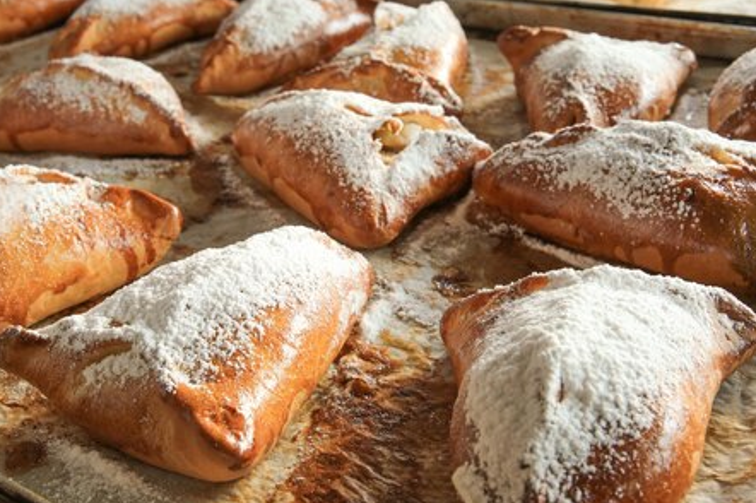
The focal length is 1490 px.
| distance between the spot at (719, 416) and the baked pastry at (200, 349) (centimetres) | 17.6 |
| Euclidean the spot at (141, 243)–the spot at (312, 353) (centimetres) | 11.5 |
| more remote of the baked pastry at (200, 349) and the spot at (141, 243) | spot at (141, 243) |
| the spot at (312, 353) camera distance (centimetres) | 52.4 |
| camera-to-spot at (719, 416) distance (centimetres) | 50.0 |
